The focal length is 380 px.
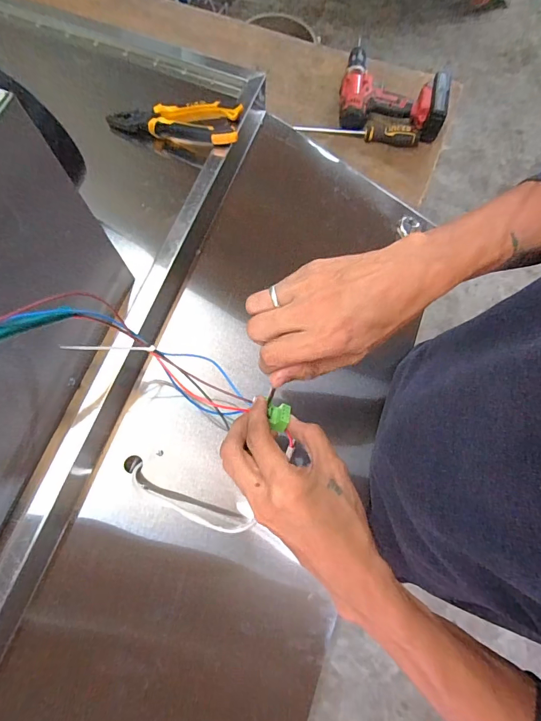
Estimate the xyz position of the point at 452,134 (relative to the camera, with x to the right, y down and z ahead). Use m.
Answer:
(0.804, -0.997, 1.696)

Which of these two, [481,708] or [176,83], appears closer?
[481,708]

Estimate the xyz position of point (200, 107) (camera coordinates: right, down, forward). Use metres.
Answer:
(-0.083, -0.301, 0.457)

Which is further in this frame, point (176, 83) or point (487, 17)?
point (487, 17)

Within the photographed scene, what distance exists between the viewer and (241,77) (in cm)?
48.8

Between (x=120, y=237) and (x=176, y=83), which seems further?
(x=176, y=83)

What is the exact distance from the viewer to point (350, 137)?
0.775 m

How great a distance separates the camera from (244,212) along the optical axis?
0.513 m

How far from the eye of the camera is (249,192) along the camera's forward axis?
20.28 inches

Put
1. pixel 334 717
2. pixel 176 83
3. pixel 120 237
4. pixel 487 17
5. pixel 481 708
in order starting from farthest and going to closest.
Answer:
1. pixel 487 17
2. pixel 334 717
3. pixel 176 83
4. pixel 120 237
5. pixel 481 708

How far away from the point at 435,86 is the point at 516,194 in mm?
574

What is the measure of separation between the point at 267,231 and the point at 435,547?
0.424 m

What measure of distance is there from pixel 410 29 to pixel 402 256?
2.197m

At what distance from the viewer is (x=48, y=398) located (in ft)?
1.179

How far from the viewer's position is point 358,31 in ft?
6.130

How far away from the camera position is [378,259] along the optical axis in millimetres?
297

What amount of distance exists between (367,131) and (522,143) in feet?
4.579

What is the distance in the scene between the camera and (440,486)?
13.60 inches

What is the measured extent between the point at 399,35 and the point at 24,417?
2299 millimetres

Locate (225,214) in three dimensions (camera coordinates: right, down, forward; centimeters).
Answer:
(-5.8, -19.1, 50.2)

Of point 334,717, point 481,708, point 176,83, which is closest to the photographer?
point 481,708

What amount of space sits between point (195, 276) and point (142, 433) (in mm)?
201

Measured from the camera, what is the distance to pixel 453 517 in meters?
0.330
